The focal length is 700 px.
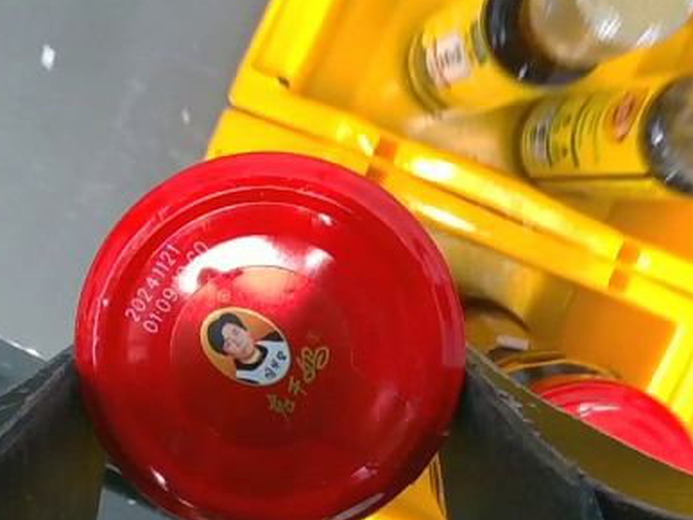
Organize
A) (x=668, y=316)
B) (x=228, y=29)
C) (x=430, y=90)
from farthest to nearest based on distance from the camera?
(x=228, y=29) > (x=430, y=90) > (x=668, y=316)

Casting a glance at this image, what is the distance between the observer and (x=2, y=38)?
0.279 meters

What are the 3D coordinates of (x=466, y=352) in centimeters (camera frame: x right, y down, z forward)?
(2.2, 1.7, 13.1)

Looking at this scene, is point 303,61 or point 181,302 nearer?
point 181,302

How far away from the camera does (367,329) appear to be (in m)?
0.113

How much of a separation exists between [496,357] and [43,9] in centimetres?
22.5

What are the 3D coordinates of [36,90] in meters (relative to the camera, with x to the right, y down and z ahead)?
(-0.130, -0.071, 0.284)

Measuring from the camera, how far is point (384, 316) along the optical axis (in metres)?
0.113

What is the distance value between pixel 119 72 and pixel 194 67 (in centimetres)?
3.2

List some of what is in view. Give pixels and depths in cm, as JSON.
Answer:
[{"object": "red-lidded dark jar", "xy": [271, 339], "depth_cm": 11.2}]

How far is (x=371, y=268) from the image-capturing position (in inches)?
4.41

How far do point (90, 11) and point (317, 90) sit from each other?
10.0 cm

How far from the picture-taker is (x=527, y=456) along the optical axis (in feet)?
0.296

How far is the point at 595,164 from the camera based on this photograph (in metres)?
0.236

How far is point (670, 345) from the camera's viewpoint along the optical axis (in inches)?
9.63

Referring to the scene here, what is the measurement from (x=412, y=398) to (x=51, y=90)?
23.5 cm

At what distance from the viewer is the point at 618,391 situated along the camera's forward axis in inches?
7.31

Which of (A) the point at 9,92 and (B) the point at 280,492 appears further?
(A) the point at 9,92
